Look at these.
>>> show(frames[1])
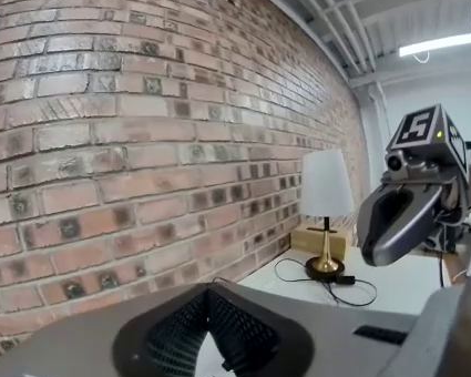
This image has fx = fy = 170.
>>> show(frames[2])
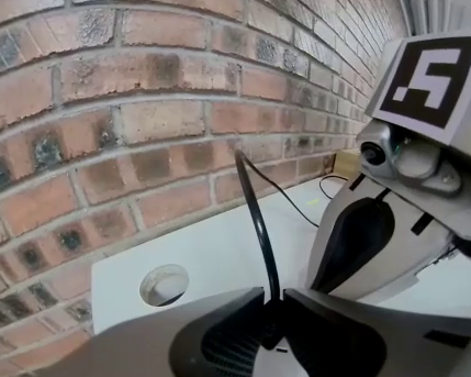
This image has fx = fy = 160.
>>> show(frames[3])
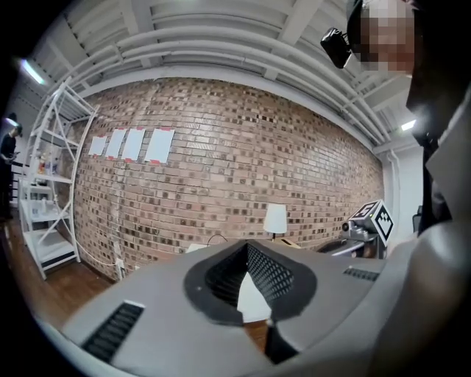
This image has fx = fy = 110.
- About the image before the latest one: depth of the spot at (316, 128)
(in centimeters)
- I'd say 39.9 cm.
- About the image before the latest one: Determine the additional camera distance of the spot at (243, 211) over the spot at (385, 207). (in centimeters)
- About 23.0 cm.
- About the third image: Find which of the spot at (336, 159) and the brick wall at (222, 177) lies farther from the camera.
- Looks like the spot at (336, 159).
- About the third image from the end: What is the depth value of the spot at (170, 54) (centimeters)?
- Its depth is about 37.0 cm.
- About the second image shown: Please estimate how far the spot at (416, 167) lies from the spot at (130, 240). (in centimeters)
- It's about 30.9 cm.
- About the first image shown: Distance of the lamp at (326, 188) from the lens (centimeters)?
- It's 43.0 cm away.
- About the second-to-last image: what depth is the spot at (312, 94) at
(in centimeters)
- Maybe 34.7 cm.
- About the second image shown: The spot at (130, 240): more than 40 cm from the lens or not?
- No
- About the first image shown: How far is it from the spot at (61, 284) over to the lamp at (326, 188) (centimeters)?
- Close to 64.7 cm.
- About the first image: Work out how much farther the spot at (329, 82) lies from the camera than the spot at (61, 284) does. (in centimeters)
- The spot at (329, 82) is 120.9 cm farther back.
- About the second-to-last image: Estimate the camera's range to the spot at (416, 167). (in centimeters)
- 5.3 cm.
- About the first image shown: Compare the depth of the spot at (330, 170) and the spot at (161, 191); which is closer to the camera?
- It's the spot at (161, 191).
